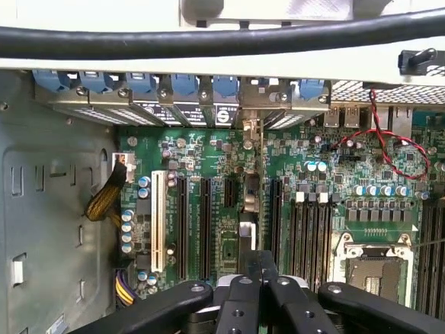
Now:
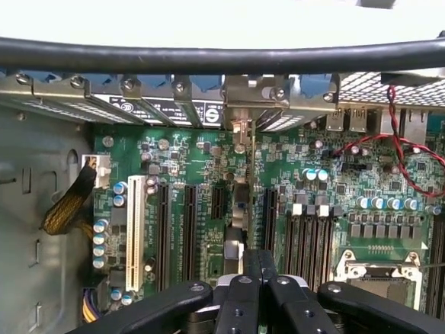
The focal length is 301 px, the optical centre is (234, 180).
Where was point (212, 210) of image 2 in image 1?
[225, 200]
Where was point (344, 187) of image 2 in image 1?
[342, 177]
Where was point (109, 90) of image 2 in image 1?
[147, 98]
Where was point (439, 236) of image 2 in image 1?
[427, 218]
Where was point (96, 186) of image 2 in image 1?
[126, 179]
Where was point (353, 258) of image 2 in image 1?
[351, 240]
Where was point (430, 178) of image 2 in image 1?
[419, 167]
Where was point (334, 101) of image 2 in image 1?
[327, 102]
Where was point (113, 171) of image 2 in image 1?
[138, 168]
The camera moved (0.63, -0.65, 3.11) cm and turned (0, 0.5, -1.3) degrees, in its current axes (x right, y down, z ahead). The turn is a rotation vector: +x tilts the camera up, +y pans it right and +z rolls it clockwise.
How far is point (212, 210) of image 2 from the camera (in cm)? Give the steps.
In image 1: (225, 200)
Lens distortion: small
Without the rotation = (225, 200) rotated by (0, -0.5, 1.3) degrees = (222, 200)
Shift in x = 222 − 212 = 10 px
Pixels from centre = 222 − 234 = -12 px
Depth = (focal length × move right − pixels from centre × move ahead) / shift = (301 × 0.63 − (-12) × 3.11) / 10 = (189.63 − (-37.32)) / 10 = 226.95 / 10 = 22.7 cm
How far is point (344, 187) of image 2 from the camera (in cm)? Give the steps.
In image 1: (342, 177)
Lens distortion: small
Without the rotation = (342, 177) rotated by (0, -0.5, 1.3) degrees = (339, 179)
Shift in y = 179 − 187 = -8 px, too small to triangulate
Estimated depth ≈ 24.0 cm
